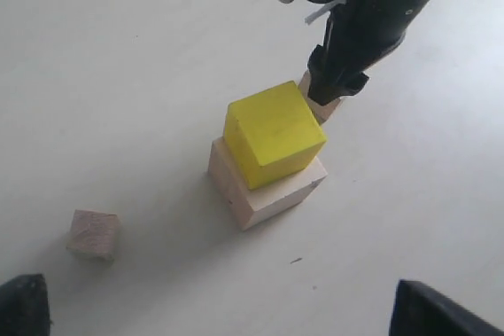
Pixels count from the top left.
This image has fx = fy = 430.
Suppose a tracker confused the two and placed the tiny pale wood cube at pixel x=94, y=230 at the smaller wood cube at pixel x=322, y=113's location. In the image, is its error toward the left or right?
right
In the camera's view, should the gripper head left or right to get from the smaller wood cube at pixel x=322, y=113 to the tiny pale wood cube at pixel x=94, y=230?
left
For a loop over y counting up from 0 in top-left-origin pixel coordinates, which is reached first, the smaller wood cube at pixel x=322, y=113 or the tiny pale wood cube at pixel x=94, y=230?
the smaller wood cube
